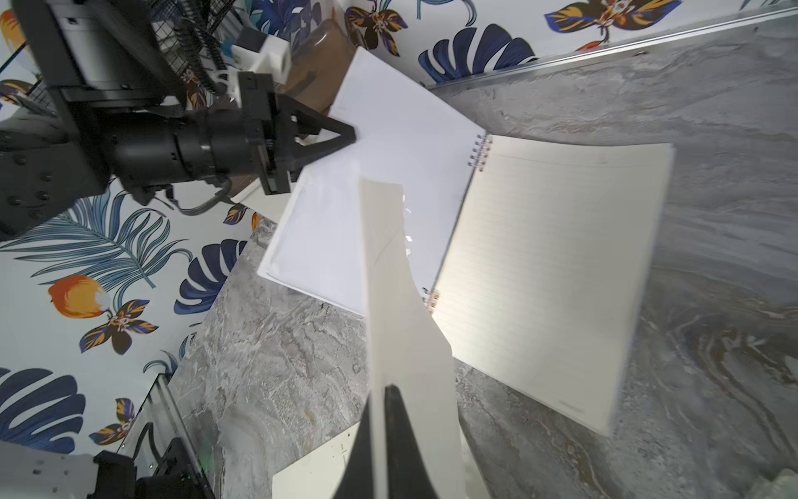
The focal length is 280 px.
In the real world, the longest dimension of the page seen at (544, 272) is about 26.9 centimeters.
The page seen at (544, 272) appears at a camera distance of 29.4 centimeters.
